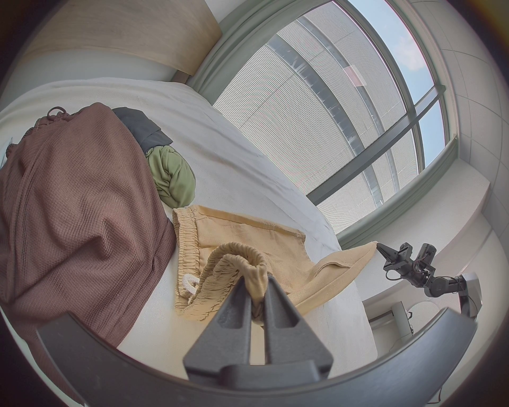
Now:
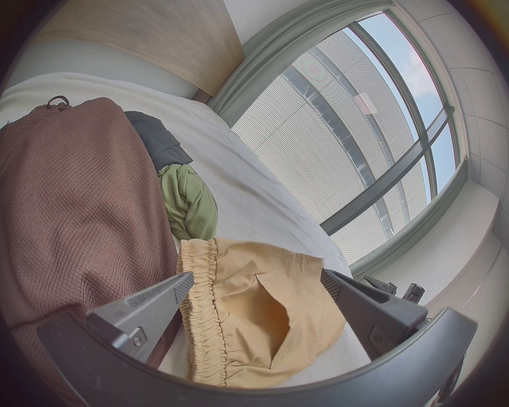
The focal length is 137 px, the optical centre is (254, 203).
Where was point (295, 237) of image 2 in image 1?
[274, 204]
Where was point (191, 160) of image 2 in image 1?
[171, 141]
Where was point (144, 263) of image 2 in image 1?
[141, 215]
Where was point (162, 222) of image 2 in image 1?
[152, 190]
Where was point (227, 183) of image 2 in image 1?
[206, 158]
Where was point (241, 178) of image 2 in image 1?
[220, 153]
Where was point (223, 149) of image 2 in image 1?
[202, 128]
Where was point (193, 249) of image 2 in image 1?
moved
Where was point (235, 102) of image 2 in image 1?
[215, 79]
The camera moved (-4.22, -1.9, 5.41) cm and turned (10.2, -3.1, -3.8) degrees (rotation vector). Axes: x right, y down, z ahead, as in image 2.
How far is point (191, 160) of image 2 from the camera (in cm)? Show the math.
In image 1: (171, 141)
Lens distortion: too large to triangulate
Depth by eye ≈ 23.5 cm
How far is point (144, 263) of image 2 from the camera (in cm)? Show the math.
In image 1: (141, 215)
Lens distortion: too large to triangulate
Depth by eye ≈ 9.1 cm
